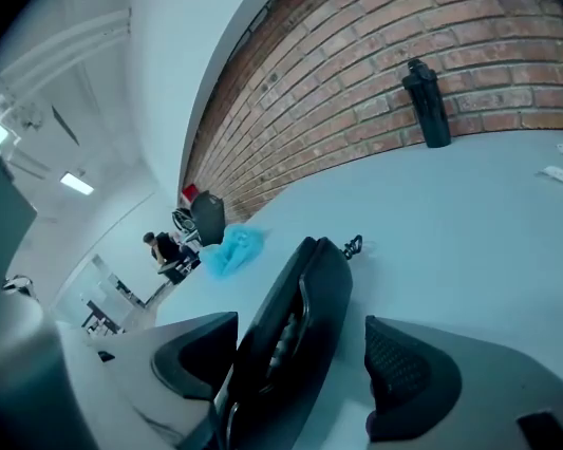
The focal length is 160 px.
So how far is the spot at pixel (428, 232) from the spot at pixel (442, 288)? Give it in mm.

76 millimeters

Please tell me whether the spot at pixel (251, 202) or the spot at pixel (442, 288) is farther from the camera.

the spot at pixel (251, 202)

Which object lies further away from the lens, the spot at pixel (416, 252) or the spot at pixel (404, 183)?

the spot at pixel (404, 183)

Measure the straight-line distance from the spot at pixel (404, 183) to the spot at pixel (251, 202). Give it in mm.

1174 millimeters

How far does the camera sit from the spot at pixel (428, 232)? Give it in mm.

139 millimeters

